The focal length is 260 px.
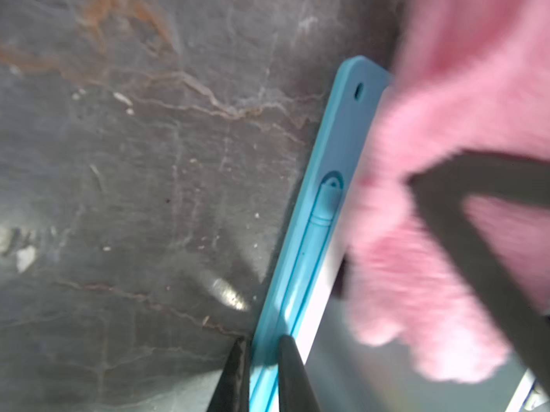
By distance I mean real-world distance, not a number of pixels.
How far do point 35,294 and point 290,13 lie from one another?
9.2cm

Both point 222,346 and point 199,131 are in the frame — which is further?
point 222,346

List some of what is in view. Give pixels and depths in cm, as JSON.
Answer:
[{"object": "stylus", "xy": [323, 218], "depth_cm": 8.4}]

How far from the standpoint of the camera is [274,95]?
0.07 m

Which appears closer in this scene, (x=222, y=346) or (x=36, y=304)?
(x=36, y=304)

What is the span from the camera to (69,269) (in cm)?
6.1

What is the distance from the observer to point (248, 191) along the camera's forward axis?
0.08 metres

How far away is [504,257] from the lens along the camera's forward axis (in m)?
0.07

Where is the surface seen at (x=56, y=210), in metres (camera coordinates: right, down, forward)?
(-0.051, 0.001, 0.058)

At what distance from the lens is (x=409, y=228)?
7.8cm

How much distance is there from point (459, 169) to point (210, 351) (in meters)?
0.09

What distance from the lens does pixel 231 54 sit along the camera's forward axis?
65 mm

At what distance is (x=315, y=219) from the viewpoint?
0.272 ft

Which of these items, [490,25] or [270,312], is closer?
[490,25]

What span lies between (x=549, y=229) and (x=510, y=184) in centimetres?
1.3

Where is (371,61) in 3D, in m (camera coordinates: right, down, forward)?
(0.028, -0.040, 0.079)

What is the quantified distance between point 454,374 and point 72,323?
0.366 ft

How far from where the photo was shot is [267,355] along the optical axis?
0.293 ft
